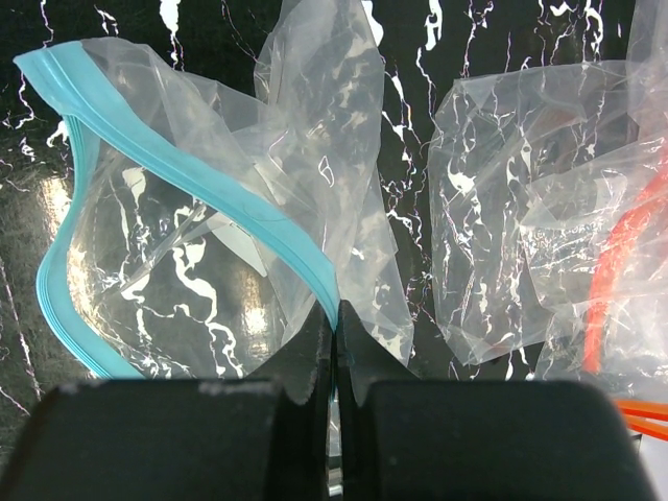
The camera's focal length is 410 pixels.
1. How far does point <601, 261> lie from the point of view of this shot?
about 36.0 cm
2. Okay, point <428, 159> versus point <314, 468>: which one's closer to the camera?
point <314, 468>
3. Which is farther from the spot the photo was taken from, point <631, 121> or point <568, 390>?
point <631, 121>
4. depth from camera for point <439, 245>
about 34.3 cm
